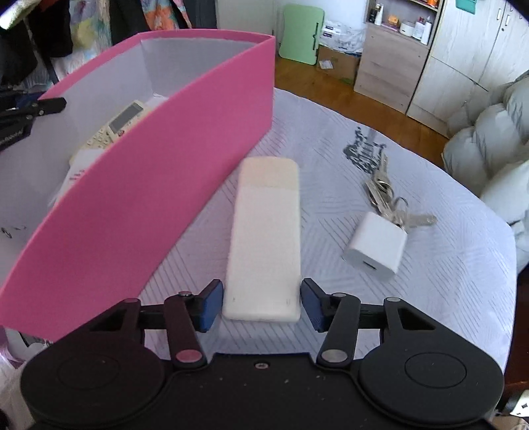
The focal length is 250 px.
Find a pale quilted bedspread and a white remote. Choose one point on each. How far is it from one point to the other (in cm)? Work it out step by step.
Pale quilted bedspread: pixel (430, 297), depth ≈ 17.0 cm
White remote: pixel (265, 241), depth ≈ 15.3 cm
Offset in the image plane ≈ 15.1 cm
Depth offset = 17.0 - 15.3 = 1.7 cm
Total distance = sqrt(offset in the image plane^2 + depth offset^2) = sqrt(15.1^2 + 1.7^2) = 15.2 cm
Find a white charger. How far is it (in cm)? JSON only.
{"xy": [377, 246], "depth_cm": 17.7}
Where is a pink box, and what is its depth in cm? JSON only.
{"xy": [139, 198], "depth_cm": 13.0}
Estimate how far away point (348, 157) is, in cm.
24.3
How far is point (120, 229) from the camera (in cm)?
12.6
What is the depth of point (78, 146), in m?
0.232
